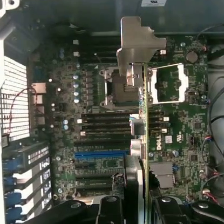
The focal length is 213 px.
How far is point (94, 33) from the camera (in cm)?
36.5
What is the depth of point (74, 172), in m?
0.379
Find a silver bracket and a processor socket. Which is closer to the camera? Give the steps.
Silver bracket: pixel (135, 44), depth ~ 12.3 cm
Processor socket: pixel (123, 94), depth ~ 37.5 cm
Depths: 12.3 < 37.5
Answer: silver bracket
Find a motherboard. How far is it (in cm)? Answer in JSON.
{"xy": [185, 134], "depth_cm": 38.3}
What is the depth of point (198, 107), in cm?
38.3
